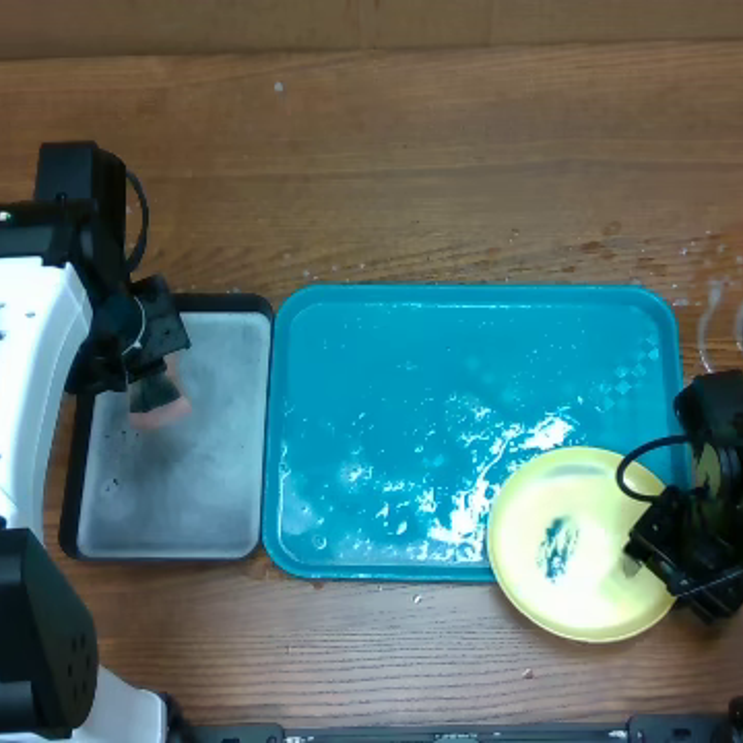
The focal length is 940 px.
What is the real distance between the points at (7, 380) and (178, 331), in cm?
24.8
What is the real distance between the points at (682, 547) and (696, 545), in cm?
1.8
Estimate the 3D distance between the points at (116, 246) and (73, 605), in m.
0.24
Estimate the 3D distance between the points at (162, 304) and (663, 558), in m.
0.45
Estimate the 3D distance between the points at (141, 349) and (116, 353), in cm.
2.6
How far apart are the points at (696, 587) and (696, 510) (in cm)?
6.6
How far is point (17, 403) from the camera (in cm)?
48.3
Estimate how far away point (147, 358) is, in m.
0.73
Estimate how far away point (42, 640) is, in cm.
43.9
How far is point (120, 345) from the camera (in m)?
0.69
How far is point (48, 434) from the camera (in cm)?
51.5
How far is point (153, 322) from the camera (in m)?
0.73
